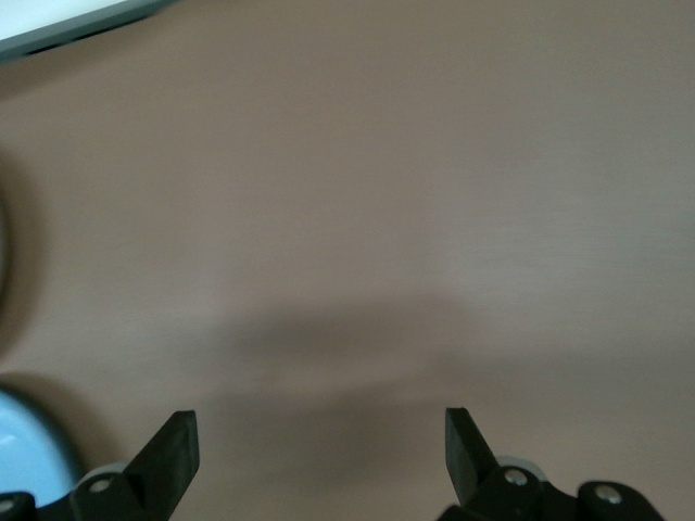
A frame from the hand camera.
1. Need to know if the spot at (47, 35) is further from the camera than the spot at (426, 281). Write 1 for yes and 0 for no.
1
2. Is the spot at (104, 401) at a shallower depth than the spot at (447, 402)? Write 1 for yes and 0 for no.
0
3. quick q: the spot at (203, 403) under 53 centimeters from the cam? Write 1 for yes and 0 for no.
1
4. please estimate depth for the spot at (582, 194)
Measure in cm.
23.3 centimeters
